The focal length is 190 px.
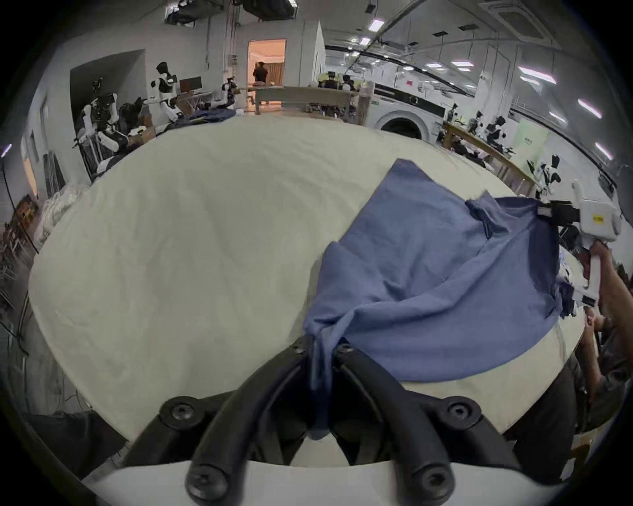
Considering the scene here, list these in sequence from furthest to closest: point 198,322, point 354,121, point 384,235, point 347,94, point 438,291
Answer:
point 354,121 > point 347,94 > point 384,235 > point 438,291 > point 198,322

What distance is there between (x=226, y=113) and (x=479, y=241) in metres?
1.055

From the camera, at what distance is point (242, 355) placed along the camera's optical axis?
0.123m

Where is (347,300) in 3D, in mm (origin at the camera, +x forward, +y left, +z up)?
(152, -25, -39)

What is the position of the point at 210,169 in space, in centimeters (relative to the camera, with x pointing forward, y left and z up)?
(29.4, 19.9, 15.8)

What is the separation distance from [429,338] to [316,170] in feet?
1.005

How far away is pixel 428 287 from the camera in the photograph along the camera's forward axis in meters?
0.179

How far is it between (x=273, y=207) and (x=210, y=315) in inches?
5.98

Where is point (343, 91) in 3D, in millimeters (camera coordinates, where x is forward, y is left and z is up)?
(955, -182, 1105)

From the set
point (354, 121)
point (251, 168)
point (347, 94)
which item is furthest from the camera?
point (354, 121)

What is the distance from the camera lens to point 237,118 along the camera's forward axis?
0.689 meters

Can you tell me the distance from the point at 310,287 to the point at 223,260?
3.64 inches

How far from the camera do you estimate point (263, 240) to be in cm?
19.6

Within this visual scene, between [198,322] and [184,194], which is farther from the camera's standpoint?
[184,194]

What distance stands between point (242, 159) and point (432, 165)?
543 millimetres

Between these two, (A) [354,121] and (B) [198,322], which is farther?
(A) [354,121]

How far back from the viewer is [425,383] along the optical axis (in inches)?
4.94

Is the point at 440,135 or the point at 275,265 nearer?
the point at 275,265

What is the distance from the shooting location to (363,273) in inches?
6.90

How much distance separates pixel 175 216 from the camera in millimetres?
206

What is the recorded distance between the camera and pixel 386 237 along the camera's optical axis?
21.8cm

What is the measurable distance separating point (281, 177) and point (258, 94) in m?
1.365

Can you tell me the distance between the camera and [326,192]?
26.8 centimetres
